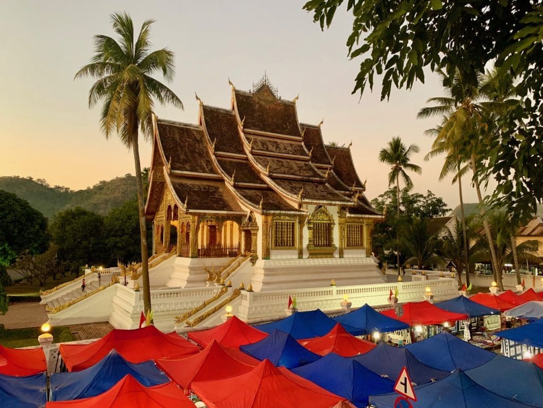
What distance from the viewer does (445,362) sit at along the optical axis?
8.88 meters

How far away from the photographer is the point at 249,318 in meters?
14.6

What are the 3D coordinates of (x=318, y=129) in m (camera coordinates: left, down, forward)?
(-3.29, -5.23, 26.83)

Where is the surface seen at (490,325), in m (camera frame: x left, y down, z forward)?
(-9.25, 5.15, 16.17)

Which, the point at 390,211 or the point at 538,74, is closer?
the point at 538,74

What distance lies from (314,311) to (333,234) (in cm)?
885

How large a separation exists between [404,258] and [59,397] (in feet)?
99.9

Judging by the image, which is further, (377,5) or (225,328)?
(225,328)

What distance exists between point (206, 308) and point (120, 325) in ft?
12.3

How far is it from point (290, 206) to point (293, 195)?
660 millimetres

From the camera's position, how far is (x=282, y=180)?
21656 mm

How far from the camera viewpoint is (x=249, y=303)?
14.7 meters

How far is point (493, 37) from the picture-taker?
4551 millimetres

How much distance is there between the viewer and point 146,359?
9.26 meters

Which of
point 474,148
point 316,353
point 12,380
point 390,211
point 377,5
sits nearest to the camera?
point 377,5

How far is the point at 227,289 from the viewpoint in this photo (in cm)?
1597

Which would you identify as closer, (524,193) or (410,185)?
(524,193)

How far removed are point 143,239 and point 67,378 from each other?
8.04 m

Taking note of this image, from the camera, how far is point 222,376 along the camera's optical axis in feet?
25.6

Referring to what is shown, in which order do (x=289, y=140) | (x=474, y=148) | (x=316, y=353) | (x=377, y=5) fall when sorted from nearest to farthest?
(x=377, y=5) → (x=474, y=148) → (x=316, y=353) → (x=289, y=140)

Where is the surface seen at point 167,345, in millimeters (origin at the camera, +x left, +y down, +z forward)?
(2653, 3603, 9781)

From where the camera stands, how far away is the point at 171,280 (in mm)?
20141

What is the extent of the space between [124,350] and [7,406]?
351 cm
